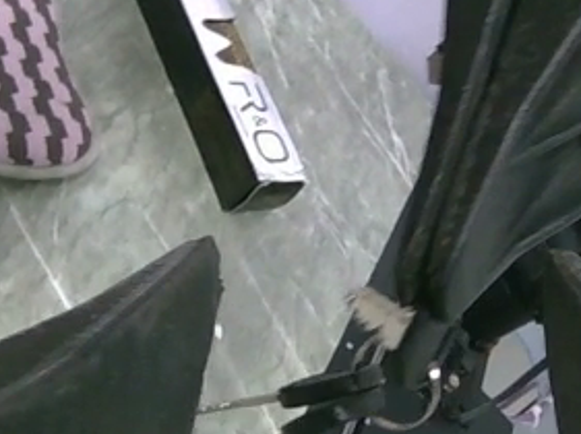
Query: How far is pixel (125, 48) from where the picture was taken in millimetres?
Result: 541
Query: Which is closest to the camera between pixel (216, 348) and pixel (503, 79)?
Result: pixel (503, 79)
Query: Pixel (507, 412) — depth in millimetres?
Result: 622
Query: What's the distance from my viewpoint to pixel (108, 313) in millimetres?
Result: 111
